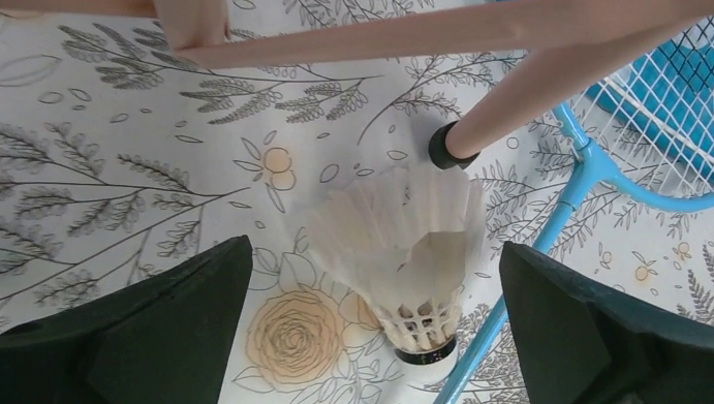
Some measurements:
[INFO] the white feather shuttlecock at (408, 255) z-depth: 15.4 centimeters
[INFO] pixel (58, 104)/pixel (371, 362) closer to camera: pixel (58, 104)
[INFO] the white feather shuttlecock at (408, 255) to pixel (228, 129) dist: 8.3 centimeters
[INFO] pixel (601, 361) z distance from camera: 8.1 centimeters
[INFO] depth reading for pixel (335, 47): 9.0 centimeters
[INFO] pixel (371, 362)–pixel (641, 261) distance: 15.7 centimeters
[INFO] nearer item, pixel (641, 261) vs pixel (228, 129): pixel (228, 129)
[INFO] pixel (59, 386) distance from lens: 6.5 centimeters
